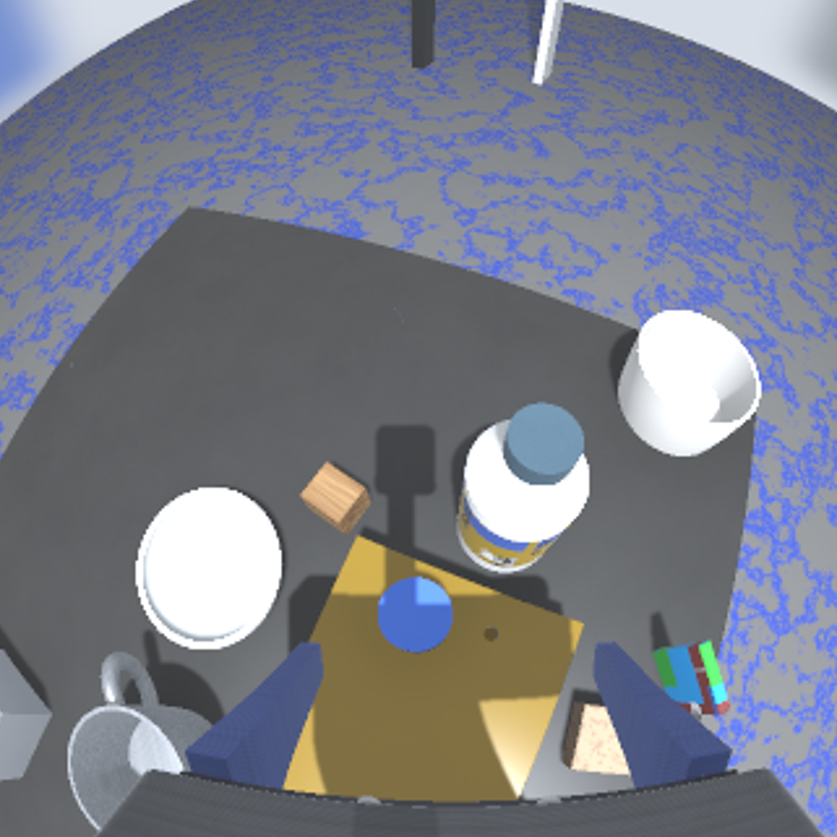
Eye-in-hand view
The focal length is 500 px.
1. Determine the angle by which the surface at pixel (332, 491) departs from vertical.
Around 90°
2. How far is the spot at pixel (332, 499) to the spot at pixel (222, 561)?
Around 8.3 centimetres
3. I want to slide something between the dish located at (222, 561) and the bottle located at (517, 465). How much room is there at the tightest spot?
Around 10.3 centimetres
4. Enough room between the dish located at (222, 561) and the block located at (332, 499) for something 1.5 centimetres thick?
Yes
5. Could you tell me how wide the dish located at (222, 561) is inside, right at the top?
Around 8.9 centimetres
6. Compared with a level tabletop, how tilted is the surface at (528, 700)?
Around 0°
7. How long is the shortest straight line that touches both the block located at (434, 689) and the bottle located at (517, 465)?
Around 1.8 centimetres
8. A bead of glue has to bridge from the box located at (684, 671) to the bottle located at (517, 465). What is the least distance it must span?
Around 9.1 centimetres
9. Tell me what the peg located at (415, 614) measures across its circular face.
Around 3.4 centimetres
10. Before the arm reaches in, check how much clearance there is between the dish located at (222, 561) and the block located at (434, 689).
Around 3.5 centimetres
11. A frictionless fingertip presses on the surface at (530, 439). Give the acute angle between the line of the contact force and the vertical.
Around 0°
